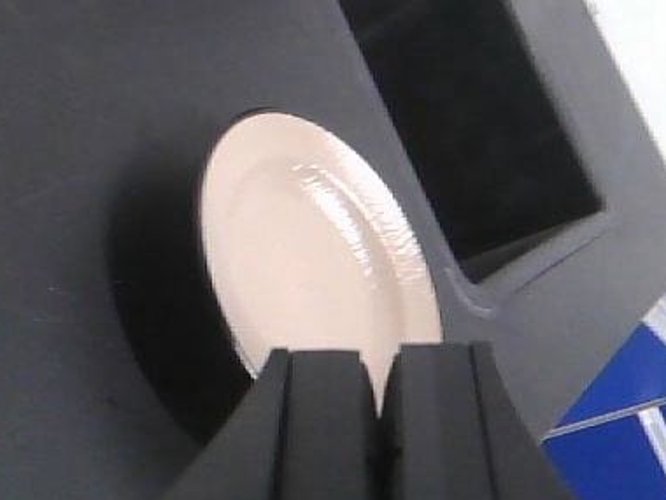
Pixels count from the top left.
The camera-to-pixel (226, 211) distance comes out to 48.4 cm.
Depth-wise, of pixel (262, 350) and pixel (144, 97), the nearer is pixel (262, 350).
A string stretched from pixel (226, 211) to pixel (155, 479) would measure 14.4 cm.
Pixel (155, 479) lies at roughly 42.5 cm from the camera.
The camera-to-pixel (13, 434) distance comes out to 38.2 cm.
